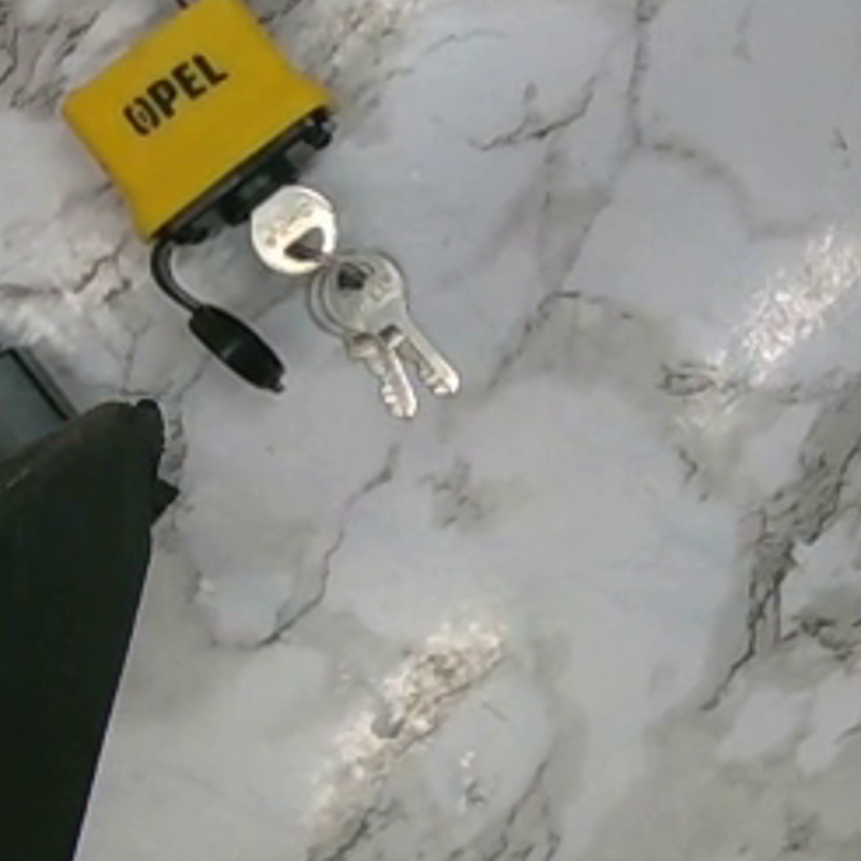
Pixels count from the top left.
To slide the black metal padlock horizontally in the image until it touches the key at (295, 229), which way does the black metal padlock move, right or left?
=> right
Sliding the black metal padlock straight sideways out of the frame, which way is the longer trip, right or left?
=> right
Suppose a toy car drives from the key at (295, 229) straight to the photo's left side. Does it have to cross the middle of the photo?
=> no
